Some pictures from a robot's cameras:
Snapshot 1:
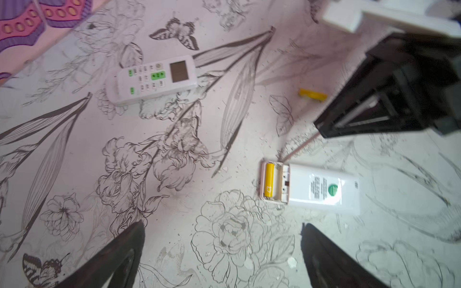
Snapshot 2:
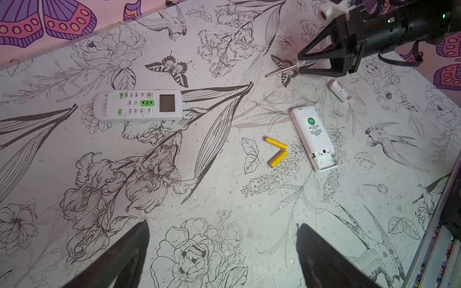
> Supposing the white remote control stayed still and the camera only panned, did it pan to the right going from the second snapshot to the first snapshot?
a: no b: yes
b
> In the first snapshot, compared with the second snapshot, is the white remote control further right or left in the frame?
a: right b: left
b
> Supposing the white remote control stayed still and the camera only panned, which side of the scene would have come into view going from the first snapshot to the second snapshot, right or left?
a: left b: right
a
